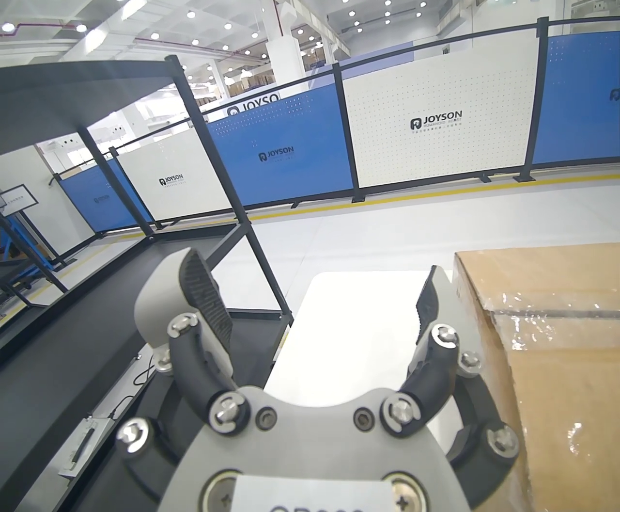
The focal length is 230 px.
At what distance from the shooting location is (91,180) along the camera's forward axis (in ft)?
8.528

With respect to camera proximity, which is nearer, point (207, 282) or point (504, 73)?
point (207, 282)

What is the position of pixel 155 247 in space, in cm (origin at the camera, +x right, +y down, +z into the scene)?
(-44.2, -2.5, 62.8)

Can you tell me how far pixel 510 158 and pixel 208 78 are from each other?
4941 millimetres

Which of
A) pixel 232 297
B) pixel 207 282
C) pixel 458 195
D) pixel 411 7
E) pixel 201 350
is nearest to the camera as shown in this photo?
pixel 201 350

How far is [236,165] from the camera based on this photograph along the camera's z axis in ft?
7.714

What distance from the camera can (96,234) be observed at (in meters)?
3.102

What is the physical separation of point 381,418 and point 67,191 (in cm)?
419.7

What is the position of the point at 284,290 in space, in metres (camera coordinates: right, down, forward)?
(-0.190, 0.217, 1.476)

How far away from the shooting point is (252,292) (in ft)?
4.999

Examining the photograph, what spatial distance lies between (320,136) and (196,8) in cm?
323.4

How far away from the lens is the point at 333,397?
328mm

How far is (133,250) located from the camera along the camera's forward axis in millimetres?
616

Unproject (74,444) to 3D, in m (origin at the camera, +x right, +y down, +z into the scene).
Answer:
(-1.041, 0.817, 0.883)

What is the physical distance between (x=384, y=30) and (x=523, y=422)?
18.740ft

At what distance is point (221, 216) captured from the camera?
2756 mm

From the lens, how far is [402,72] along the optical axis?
66.56 inches

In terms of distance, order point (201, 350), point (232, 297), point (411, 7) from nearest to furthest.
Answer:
point (201, 350) → point (232, 297) → point (411, 7)

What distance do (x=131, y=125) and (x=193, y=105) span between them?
4.553m

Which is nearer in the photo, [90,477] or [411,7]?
[90,477]

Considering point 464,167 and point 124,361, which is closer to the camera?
point 124,361

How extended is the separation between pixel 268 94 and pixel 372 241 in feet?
5.136

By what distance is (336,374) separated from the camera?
35.6 cm
